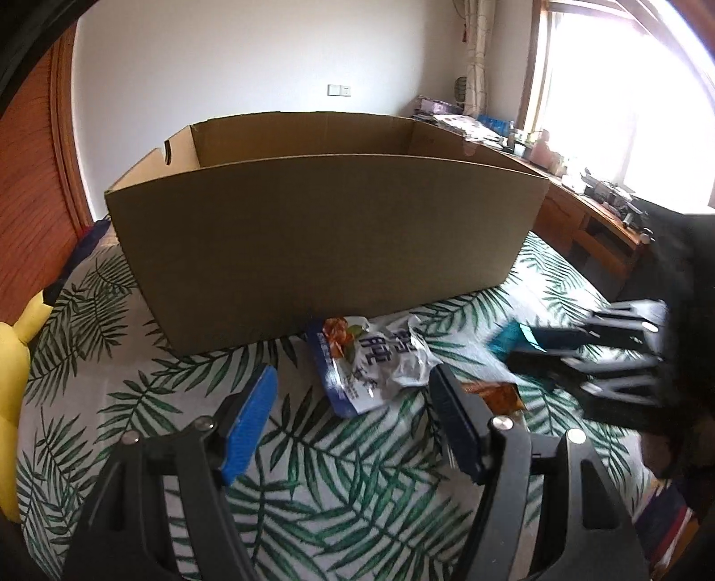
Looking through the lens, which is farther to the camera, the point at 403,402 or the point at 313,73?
the point at 313,73

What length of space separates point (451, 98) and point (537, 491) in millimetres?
2608

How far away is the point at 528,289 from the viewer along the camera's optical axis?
264 mm

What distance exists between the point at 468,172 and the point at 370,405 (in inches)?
5.92

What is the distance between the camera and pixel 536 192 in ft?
0.592

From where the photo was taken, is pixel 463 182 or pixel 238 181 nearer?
pixel 238 181

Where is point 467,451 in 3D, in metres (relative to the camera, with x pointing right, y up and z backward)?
(0.035, -0.048, -0.071)

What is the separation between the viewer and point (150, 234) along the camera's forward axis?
0.325 feet

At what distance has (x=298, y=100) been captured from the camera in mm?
1504

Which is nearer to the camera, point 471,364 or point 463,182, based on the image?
point 463,182

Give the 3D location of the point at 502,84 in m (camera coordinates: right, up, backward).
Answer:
(1.051, 1.516, -1.298)

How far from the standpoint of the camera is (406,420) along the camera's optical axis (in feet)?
0.497

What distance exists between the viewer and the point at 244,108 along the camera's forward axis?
139.9 cm

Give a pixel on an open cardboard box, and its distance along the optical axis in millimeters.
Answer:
(312, 233), 136 millimeters

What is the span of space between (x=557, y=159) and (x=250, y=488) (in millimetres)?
1816

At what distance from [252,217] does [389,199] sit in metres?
0.070

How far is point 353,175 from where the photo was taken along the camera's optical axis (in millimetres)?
121

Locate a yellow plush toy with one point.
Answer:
(14, 402)

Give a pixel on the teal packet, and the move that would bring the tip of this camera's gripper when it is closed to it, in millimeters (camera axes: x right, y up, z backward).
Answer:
[510,337], offset (109, 6, -39)

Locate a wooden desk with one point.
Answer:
[594,223]

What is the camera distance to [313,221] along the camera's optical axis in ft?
0.429
